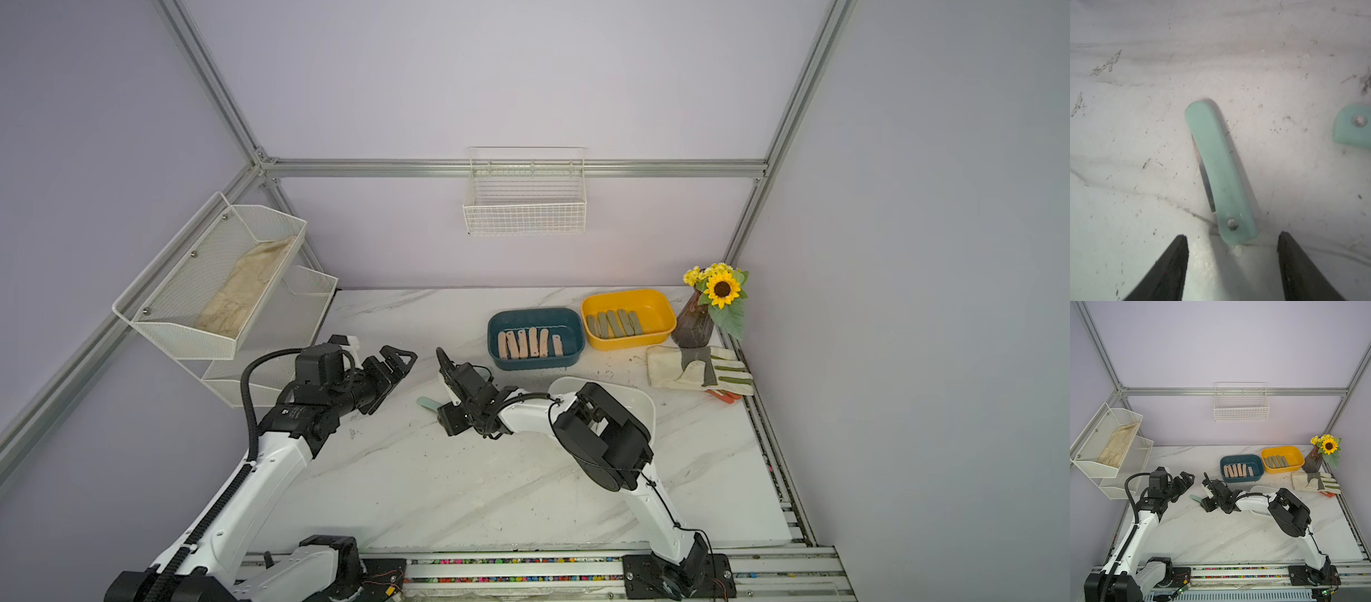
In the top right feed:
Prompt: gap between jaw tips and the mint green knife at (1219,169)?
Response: About 4.2 cm

